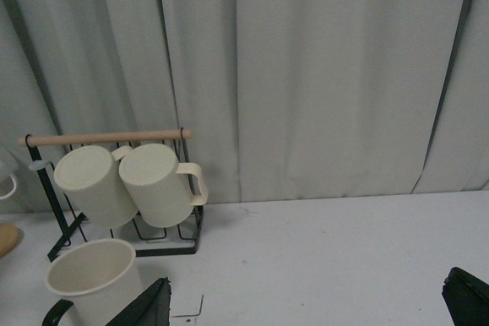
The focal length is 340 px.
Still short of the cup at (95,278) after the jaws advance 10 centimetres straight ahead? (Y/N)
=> Y.
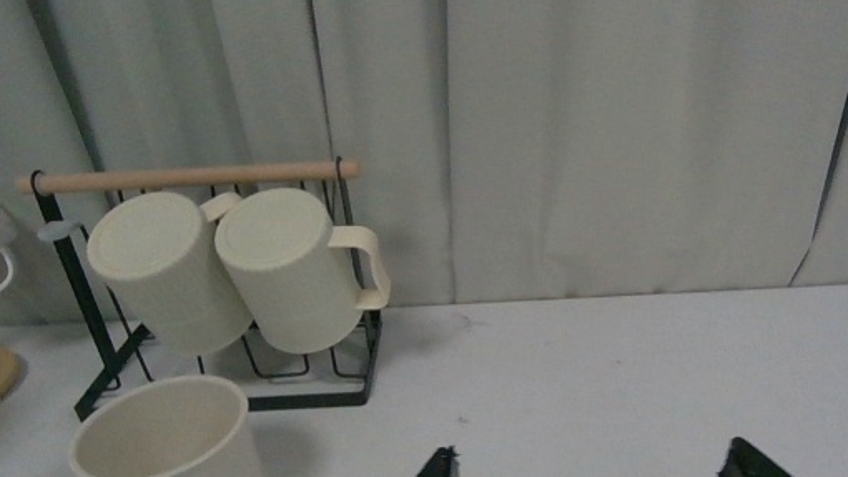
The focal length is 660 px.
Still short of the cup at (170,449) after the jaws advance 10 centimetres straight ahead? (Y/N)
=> Y.
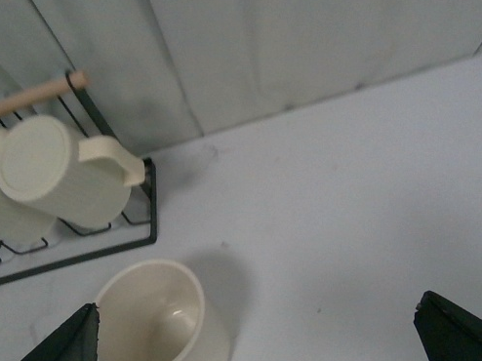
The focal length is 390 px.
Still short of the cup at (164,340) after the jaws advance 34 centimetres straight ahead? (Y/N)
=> N.
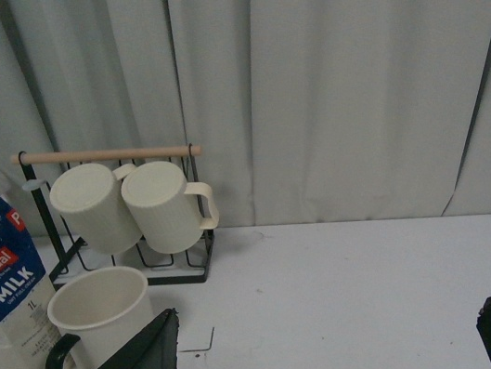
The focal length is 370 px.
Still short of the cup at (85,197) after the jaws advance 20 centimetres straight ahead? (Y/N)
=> Y.
